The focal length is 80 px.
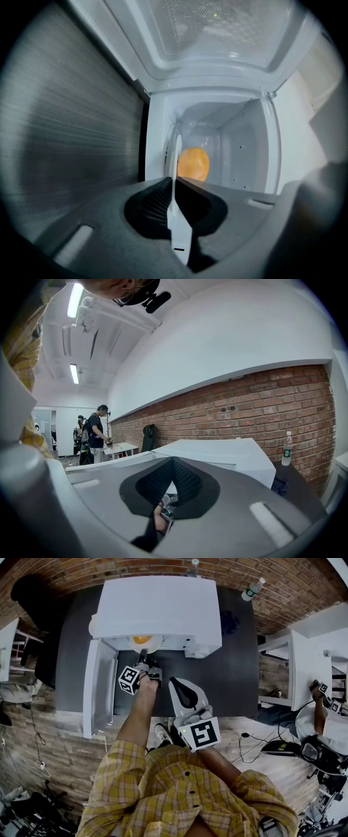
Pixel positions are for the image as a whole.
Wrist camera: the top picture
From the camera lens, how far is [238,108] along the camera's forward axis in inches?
5.95

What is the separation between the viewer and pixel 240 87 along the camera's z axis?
0.100 meters

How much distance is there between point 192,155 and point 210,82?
12.1cm

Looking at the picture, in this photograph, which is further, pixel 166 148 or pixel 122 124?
pixel 166 148

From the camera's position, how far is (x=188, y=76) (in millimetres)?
102

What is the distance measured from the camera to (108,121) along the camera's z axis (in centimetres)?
8.6

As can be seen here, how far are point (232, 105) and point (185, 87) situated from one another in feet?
0.367

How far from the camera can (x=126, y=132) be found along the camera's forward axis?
0.381ft

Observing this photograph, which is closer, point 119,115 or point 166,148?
point 119,115

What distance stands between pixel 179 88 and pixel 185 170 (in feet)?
0.457

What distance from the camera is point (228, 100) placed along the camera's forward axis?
0.426ft

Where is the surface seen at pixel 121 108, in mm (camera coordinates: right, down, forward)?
(-76, -43, 104)

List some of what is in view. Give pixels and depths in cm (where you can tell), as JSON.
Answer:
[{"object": "plate", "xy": [177, 159]}, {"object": "orange food", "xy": [193, 163], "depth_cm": 13.1}]

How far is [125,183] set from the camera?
0.355 feet

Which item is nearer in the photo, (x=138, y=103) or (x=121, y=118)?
(x=121, y=118)

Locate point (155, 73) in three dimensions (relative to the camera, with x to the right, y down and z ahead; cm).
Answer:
(-2.5, -9.2, 9.8)

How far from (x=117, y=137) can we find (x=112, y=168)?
0.143 ft

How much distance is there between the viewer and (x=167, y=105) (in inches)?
6.10
